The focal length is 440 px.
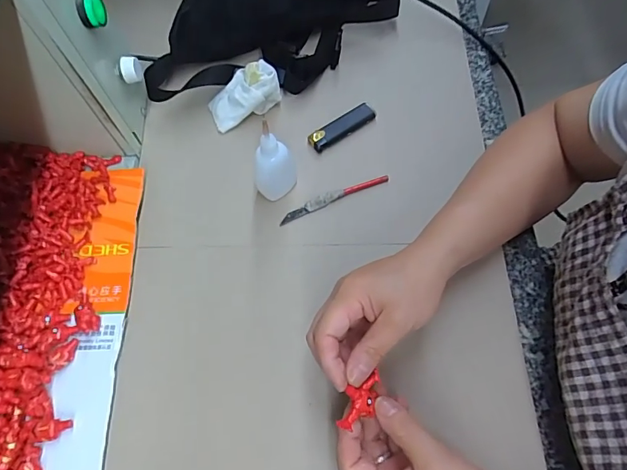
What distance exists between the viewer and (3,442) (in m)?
0.342

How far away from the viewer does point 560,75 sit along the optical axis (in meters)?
1.733

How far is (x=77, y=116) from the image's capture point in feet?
1.388

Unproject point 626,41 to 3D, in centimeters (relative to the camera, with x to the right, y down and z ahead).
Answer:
(119.7, -74.1, 168.8)

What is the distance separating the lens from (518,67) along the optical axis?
1661mm

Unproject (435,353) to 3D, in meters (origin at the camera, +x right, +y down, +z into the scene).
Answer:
(0.108, 0.105, 0.392)

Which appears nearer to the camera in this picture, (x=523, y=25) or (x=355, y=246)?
(x=355, y=246)

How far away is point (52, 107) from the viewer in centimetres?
41.1

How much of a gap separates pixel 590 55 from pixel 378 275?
73.67 inches

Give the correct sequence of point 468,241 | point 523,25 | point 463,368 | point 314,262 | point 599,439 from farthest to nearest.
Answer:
point 523,25 > point 314,262 > point 463,368 > point 468,241 > point 599,439

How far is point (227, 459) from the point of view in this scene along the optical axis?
35.5cm

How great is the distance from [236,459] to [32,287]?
24.4cm

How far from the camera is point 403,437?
0.297 meters

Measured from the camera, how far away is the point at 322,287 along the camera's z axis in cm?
43.4

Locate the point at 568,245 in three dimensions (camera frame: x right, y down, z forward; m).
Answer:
(0.194, 0.008, 0.334)

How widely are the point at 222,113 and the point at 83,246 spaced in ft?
0.680

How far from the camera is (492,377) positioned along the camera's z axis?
383mm

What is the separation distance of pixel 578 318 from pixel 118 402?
0.362 metres

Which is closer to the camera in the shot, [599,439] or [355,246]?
[599,439]

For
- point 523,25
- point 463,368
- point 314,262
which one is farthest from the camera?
point 523,25

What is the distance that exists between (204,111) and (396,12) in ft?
0.889

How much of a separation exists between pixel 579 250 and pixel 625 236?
4.2 cm

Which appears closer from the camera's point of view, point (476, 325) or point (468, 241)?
point (468, 241)
